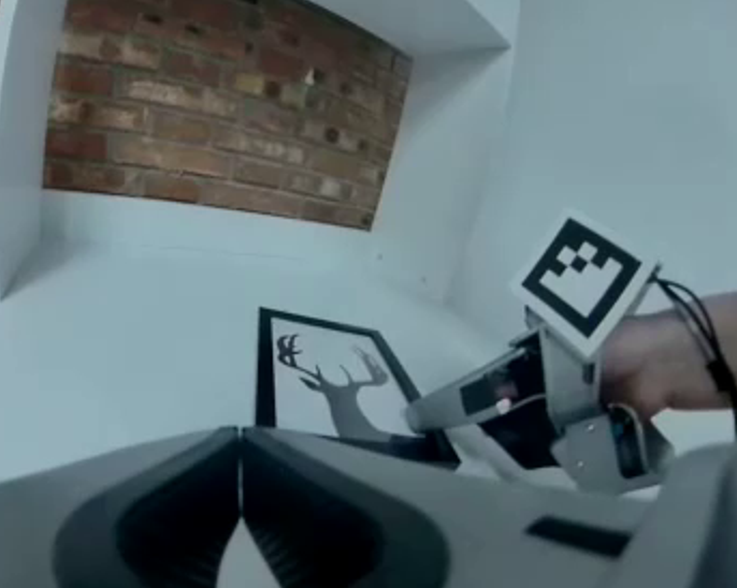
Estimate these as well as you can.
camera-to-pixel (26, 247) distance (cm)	25.0
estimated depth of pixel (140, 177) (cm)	45.7
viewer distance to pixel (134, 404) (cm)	17.3
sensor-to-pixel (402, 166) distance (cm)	73.2
